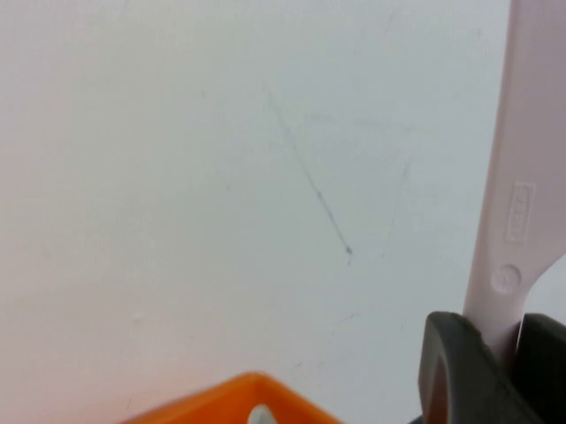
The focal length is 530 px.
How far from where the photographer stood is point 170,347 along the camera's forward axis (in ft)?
0.801

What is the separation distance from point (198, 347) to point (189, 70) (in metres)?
0.129

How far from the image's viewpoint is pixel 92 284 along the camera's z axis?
0.672 feet

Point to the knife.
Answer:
(522,185)

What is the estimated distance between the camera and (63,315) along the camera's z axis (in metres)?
0.200

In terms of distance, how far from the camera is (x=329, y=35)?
0.819 feet

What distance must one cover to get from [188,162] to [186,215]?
0.92 inches

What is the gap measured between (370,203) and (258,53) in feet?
0.393

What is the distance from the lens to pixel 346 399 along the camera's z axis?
347 millimetres

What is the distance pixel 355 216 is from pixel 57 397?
0.583ft

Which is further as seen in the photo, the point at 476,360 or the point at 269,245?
the point at 269,245

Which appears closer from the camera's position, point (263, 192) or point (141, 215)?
point (141, 215)

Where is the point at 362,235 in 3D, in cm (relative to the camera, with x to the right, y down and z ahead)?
(4.9, 1.0, 31.7)

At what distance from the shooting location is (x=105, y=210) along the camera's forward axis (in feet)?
0.655

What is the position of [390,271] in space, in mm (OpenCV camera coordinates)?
(71, 34, 345)

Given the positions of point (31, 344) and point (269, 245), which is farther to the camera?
point (269, 245)

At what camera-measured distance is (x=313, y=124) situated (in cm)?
26.5

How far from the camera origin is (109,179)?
197mm
